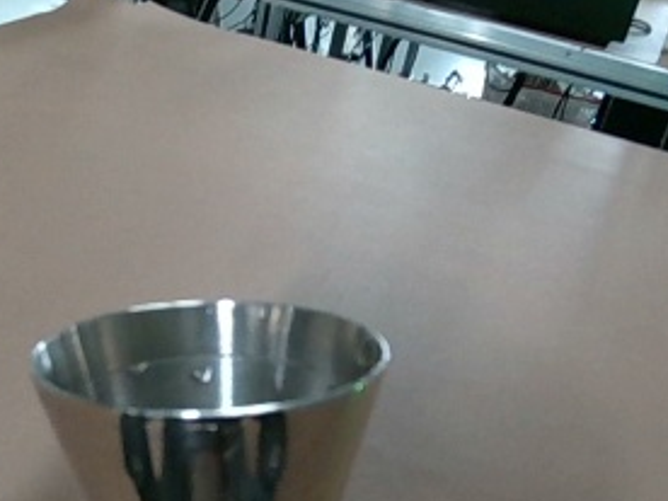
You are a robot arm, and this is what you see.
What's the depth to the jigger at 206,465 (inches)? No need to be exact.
4
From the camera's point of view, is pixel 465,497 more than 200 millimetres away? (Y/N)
Y
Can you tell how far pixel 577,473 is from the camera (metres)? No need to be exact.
0.46
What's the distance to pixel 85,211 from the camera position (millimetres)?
611
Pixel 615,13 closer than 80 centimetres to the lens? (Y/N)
N
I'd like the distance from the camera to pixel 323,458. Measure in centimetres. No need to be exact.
11
